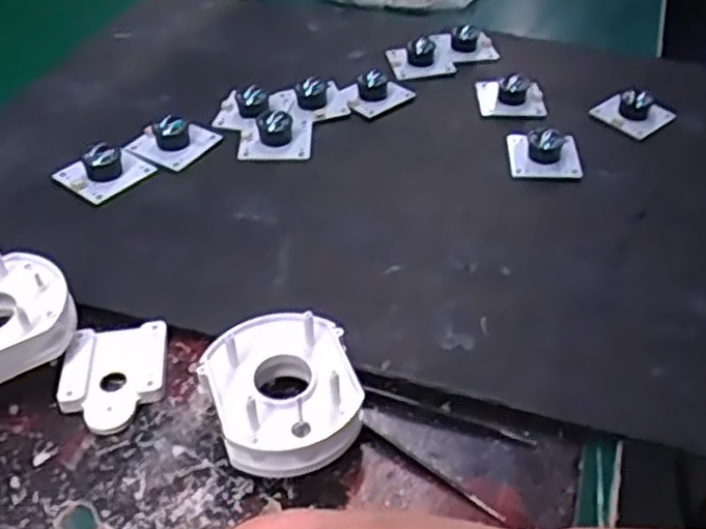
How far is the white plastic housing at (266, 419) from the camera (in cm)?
33.1
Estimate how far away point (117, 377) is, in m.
0.352
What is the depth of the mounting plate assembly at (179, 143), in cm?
49.1
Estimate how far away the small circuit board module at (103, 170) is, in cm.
46.3
